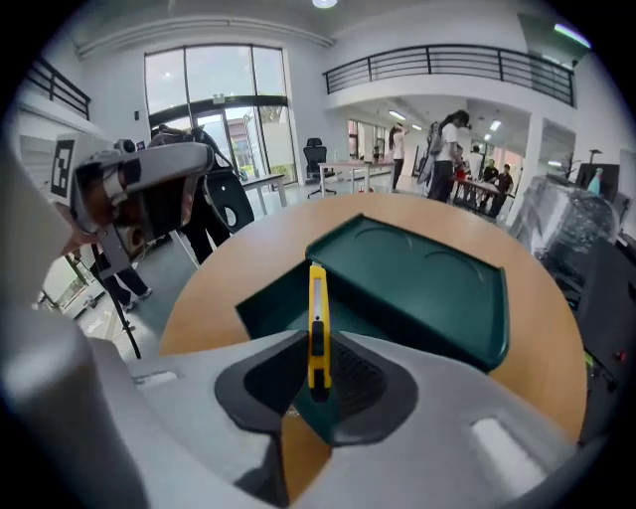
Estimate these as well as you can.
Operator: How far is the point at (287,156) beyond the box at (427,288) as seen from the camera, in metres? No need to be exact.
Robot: Roughly 3.7 metres.
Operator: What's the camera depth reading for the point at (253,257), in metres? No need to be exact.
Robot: Roughly 0.3 metres.
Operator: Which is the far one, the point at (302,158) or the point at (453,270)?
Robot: The point at (302,158) is the farther one.
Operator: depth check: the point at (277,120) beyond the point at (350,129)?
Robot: no
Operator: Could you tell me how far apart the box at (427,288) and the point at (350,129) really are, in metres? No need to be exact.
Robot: roughly 6.1 metres
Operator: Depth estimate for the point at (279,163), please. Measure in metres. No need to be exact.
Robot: About 3.8 metres.
